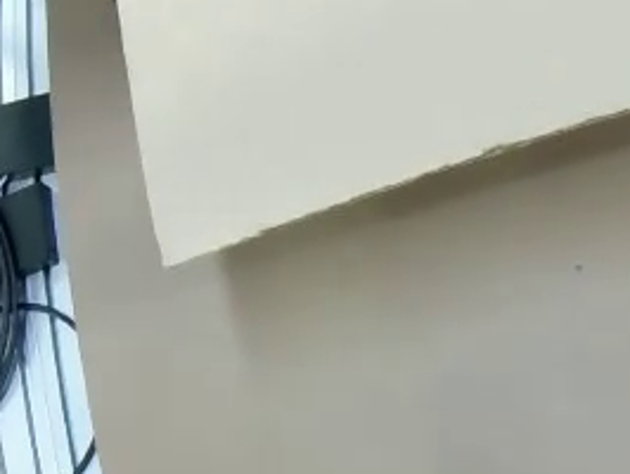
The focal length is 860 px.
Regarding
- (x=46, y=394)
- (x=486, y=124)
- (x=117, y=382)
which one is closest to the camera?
(x=486, y=124)

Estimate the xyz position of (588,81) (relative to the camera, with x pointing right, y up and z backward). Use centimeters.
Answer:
(8.9, 5.3, -27.4)

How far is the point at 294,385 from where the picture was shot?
1.234 ft

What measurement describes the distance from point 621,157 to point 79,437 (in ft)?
1.263

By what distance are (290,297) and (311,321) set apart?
1.5 centimetres

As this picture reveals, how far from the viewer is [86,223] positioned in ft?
1.394

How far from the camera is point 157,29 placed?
32.0 cm

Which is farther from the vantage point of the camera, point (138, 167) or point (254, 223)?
point (138, 167)

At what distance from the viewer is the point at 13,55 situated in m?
0.656

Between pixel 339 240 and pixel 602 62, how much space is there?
154 mm

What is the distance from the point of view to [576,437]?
340 millimetres

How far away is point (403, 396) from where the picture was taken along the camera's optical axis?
36.2 centimetres

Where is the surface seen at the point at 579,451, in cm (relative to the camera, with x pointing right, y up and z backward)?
(10.9, -8.8, -33.8)

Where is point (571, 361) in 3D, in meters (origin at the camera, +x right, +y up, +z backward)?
(0.108, -0.051, -0.349)

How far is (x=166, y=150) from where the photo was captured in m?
0.303

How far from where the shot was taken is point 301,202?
28.4 centimetres

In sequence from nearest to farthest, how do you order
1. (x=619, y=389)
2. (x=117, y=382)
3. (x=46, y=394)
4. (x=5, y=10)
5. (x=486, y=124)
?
(x=486, y=124) → (x=619, y=389) → (x=117, y=382) → (x=46, y=394) → (x=5, y=10)

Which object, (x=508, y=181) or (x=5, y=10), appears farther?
(x=5, y=10)

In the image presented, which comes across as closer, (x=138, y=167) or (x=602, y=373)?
(x=602, y=373)

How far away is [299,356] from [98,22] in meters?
0.221

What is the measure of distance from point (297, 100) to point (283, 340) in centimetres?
12.7

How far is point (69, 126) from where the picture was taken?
1.456 feet

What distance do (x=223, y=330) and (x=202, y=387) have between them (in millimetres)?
28
